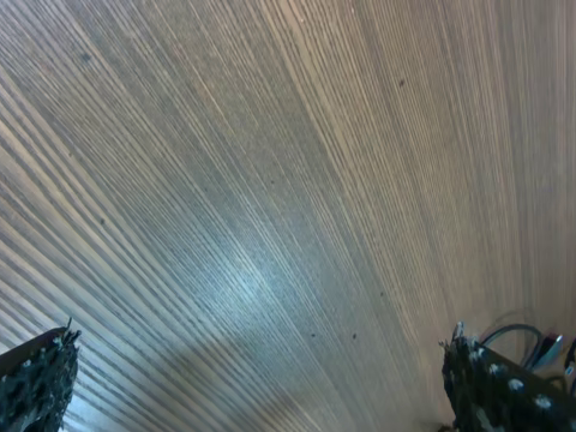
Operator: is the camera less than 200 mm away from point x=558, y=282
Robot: nope
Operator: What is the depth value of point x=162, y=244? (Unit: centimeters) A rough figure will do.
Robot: Depth: 23 cm.
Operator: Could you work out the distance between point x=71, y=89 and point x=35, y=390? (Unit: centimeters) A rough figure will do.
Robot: That's roughly 15 cm.
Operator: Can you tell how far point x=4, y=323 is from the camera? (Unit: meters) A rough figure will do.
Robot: 0.20 m.
